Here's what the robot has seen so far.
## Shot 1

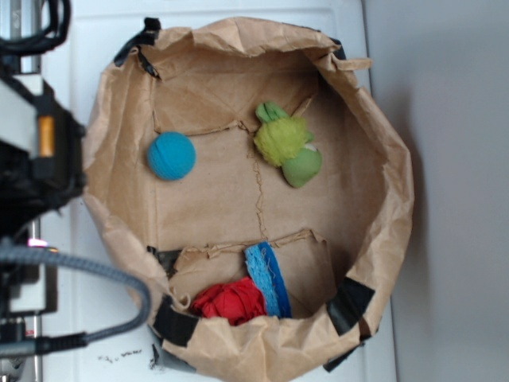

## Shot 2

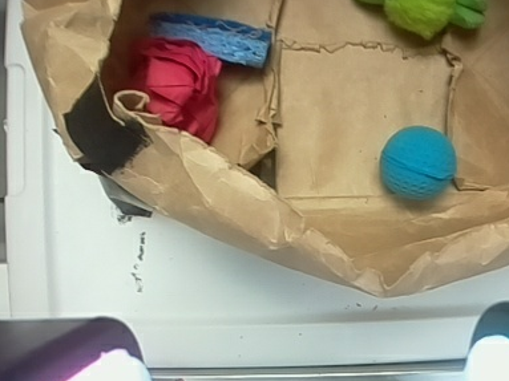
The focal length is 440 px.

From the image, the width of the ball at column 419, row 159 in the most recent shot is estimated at 0.04 m.
